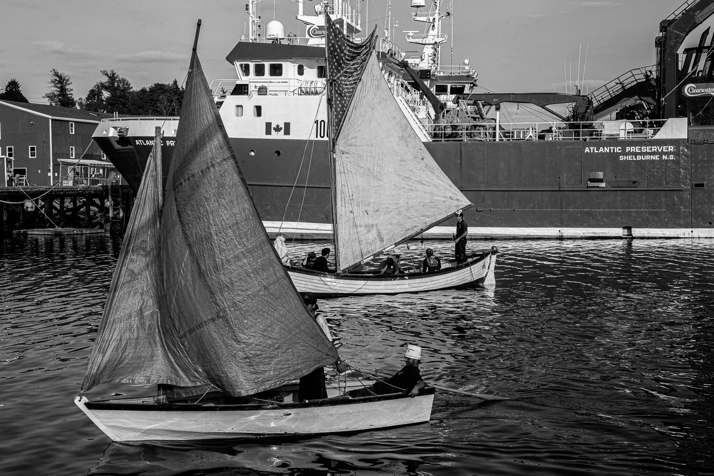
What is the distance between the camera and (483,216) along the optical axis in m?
35.1

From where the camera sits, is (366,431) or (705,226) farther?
(705,226)

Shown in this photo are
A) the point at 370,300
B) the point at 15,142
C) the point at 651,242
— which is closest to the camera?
the point at 370,300

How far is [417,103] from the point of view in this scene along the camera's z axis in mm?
37688

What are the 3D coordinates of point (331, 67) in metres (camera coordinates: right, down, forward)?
(-0.75, -5.01, 19.86)

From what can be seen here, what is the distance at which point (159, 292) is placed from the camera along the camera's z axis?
31.1ft

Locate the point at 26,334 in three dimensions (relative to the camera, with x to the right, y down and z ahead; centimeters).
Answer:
(-801, 234, 1634)

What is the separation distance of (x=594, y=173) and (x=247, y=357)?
28916 millimetres

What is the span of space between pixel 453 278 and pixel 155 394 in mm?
11968

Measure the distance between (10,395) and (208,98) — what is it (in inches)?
270

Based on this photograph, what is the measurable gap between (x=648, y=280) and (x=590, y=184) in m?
12.7

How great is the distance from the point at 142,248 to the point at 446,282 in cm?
1370

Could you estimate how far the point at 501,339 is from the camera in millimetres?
15703

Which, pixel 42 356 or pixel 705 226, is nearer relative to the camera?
pixel 42 356

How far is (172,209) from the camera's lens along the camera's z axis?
9.27m

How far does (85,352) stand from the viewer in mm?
14703

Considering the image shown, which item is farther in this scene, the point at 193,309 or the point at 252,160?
the point at 252,160

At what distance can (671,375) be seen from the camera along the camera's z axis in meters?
12.8

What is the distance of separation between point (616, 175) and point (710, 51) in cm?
928

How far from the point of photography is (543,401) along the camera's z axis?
11422mm

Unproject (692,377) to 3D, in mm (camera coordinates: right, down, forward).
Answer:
(6256, 2606, 12586)

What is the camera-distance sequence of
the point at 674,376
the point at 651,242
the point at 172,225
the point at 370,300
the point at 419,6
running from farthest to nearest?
the point at 419,6 → the point at 651,242 → the point at 370,300 → the point at 674,376 → the point at 172,225

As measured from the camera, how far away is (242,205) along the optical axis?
9484mm
